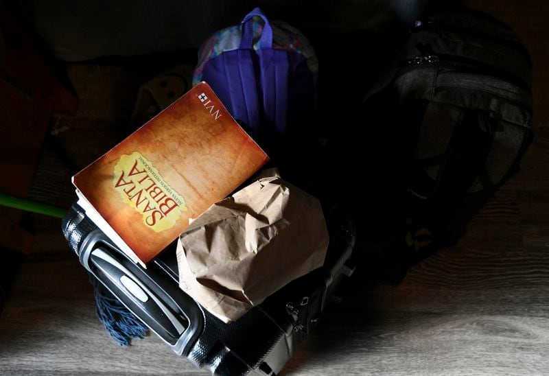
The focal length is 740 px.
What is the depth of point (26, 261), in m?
1.274
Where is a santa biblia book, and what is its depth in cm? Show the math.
Pixel: (167, 174)
Opposite edges: (98, 226), (235, 122)
Size in pixels = √((235 − 98)² + (226 − 122)²) = 172 px
Actual size ≈ 22.0 cm
Distance from the camera = focal length × actual size ÷ size in pixels = 740 × 22.0 ÷ 172 = 94.7 cm
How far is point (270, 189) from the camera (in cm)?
90.0
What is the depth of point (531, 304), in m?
1.237
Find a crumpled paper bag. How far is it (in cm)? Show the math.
Pixel: (251, 246)
Opposite edges: (184, 290), (318, 202)
Size in pixels = √((318 − 184)² + (290 − 202)²) = 160 px
Actual size ≈ 19.2 cm
Distance from the camera = focal length × actual size ÷ size in pixels = 740 × 19.2 ÷ 160 = 88.8 cm
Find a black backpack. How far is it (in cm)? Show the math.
Pixel: (453, 124)
Opposite edges: (397, 280), (475, 11)
Size in pixels = √((475 − 397)² + (280 − 11)²) = 280 px
Actual size ≈ 41.7 cm
Distance from the camera = focal length × actual size ÷ size in pixels = 740 × 41.7 ÷ 280 = 110.2 cm
